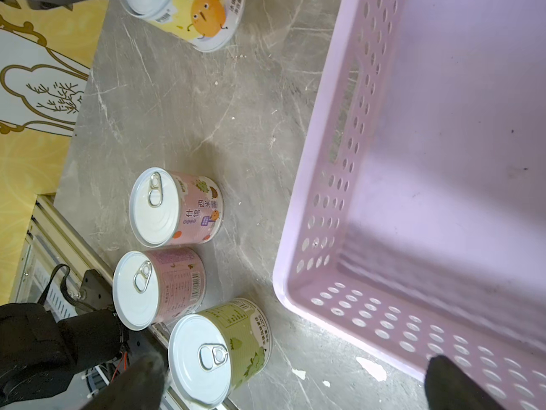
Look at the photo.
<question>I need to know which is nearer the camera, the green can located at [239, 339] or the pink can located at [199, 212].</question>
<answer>Going with the green can.</answer>
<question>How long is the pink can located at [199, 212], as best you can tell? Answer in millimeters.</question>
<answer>Best guess, 98 mm.</answer>
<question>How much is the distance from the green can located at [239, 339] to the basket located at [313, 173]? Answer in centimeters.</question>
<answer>approx 15.3 cm</answer>
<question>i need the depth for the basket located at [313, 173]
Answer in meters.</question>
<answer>I'd say 0.184 m.</answer>
